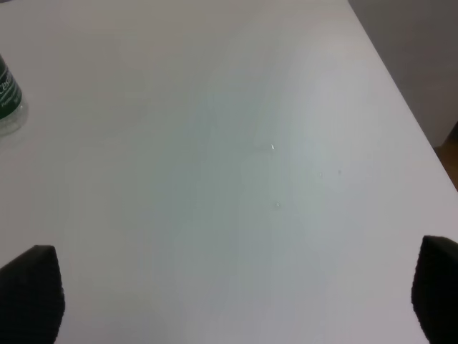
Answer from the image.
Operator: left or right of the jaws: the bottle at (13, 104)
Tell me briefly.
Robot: From the hand's current position, the bottle at (13, 104) is to the left.
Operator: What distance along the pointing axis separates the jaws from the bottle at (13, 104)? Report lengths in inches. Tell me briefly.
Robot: The along-axis distance from the fingertips to the bottle at (13, 104) works out to 13.6 in.
